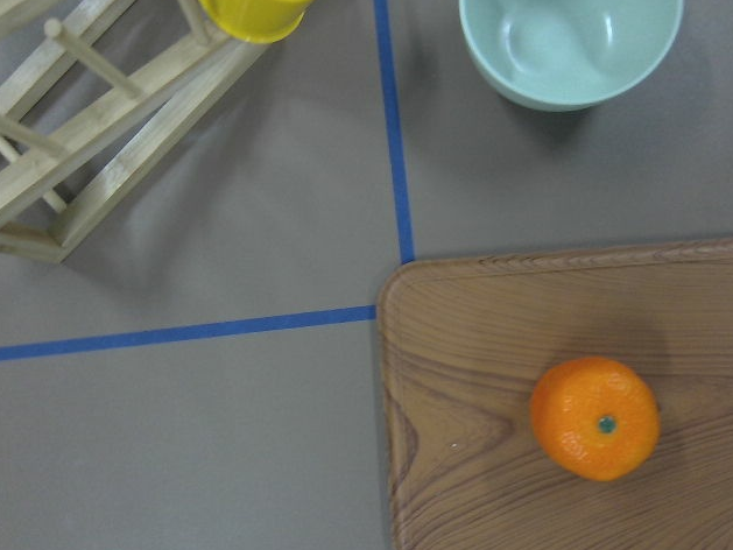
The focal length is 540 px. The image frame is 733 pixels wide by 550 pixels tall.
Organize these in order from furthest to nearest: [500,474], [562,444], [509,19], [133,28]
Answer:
1. [133,28]
2. [509,19]
3. [500,474]
4. [562,444]

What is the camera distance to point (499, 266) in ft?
1.21

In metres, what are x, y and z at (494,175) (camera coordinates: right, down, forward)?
(0.091, -0.071, 0.386)

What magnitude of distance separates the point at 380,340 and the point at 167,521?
0.648ft

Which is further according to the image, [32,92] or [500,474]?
[32,92]

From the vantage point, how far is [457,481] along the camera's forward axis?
1.184ft

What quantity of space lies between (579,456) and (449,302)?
0.404 ft

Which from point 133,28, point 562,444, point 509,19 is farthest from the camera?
point 133,28

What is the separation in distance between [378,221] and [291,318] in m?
0.09

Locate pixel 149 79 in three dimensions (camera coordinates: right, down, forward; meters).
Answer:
(-0.137, -0.123, 0.343)

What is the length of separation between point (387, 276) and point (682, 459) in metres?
0.23

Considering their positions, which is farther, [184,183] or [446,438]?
[184,183]

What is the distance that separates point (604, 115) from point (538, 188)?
6.9 cm

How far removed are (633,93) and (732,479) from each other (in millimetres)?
267

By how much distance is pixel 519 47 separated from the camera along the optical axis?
1.260 feet

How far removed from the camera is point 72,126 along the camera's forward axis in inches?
13.00

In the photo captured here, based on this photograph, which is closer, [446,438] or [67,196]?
[446,438]

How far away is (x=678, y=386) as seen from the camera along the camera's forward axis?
354 millimetres

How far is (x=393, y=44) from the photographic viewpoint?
397 mm

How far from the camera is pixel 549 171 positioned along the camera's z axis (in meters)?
0.38

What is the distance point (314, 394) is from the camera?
1.251 feet

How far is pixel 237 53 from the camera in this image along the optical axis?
390 mm

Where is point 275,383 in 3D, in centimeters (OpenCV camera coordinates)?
(-6.4, 7.7, 38.3)
